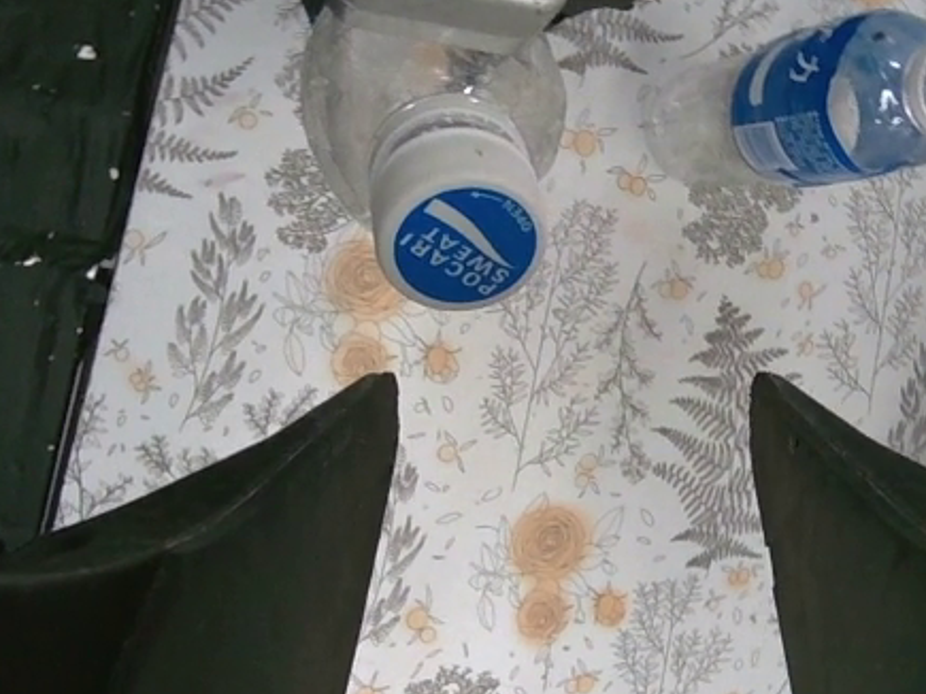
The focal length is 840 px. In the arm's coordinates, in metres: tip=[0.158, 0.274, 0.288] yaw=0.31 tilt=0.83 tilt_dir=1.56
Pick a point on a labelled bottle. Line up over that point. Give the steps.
Labelled bottle: pixel (433, 137)
Where the gripper would land: (394, 262)
Error right in the image ~ -0.022 m (measured parallel to the ground, though from here the point appears right of the landing spot)
Error up in the image ~ 0.044 m
Image right, in the arm's axes = (cos(yaw), sin(yaw)) = (cos(0.31), sin(0.31)) = (0.952, 0.305)
Image up, in the arm's axes = (-sin(yaw), cos(yaw)) = (-0.305, 0.952)
Move = error right * image right + error up * image up = -0.022 * (0.952, 0.305) + 0.044 * (-0.305, 0.952) = (-0.034, 0.035) m
Goal = tip + move = (0.158, 0.274) + (-0.034, 0.035) = (0.124, 0.309) m
Length of the move = sqrt((-0.034)**2 + 0.035**2) = 0.049 m
Lined up before the move (within 0.02 m)? 0.049 >= 0.02, so no
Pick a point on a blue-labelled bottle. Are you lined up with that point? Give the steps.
Blue-labelled bottle: pixel (854, 96)
Where the gripper would land: (394, 262)
Error right in the image ~ 0.135 m
Error up in the image ~ 0.066 m
Image right, in the arm's axes = (cos(yaw), sin(yaw)) = (cos(0.31), sin(0.31)) = (0.952, 0.305)
Image up, in the arm's axes = (-sin(yaw), cos(yaw)) = (-0.305, 0.952)
Move = error right * image right + error up * image up = 0.135 * (0.952, 0.305) + 0.066 * (-0.305, 0.952) = (0.108, 0.104) m
Goal = tip + move = (0.158, 0.274) + (0.108, 0.104) = (0.266, 0.378) m
Length of the move = sqrt(0.108**2 + 0.104**2) = 0.150 m
Lined up (within 0.02 m)? 0.150 >= 0.02, so no
